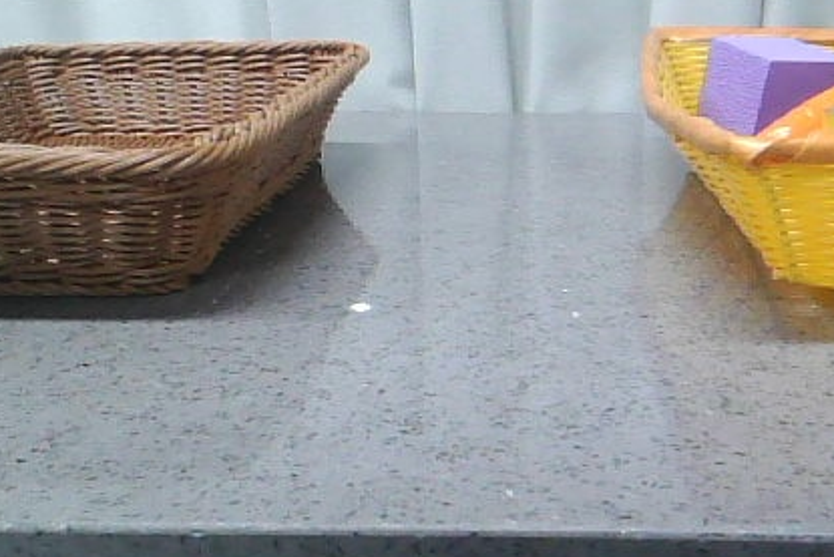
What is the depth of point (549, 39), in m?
0.810
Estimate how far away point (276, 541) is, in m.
0.253
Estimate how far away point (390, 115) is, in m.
0.843
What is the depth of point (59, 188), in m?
0.357
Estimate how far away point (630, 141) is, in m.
0.861
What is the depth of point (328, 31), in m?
0.814
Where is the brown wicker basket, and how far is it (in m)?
(85, 167), 0.350 m
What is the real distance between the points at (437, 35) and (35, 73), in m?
0.306
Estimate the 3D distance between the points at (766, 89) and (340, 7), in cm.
40.4
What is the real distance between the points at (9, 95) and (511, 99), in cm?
38.6
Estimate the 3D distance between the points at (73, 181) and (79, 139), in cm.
34.3
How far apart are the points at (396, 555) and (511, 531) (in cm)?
3.0
